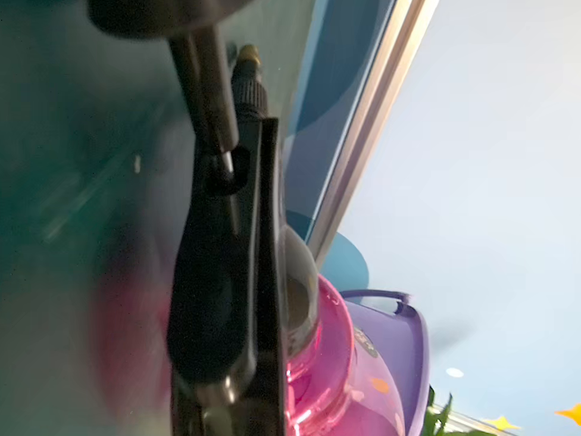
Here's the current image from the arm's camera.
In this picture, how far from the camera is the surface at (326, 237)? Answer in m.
Depth: 0.525m.
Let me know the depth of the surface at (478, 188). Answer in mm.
488mm, roughly.
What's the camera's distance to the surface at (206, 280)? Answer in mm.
87mm from the camera.
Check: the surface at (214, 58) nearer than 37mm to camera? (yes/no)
No
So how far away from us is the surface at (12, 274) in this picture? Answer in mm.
I'd say 64mm.
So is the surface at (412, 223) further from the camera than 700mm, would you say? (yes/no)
No
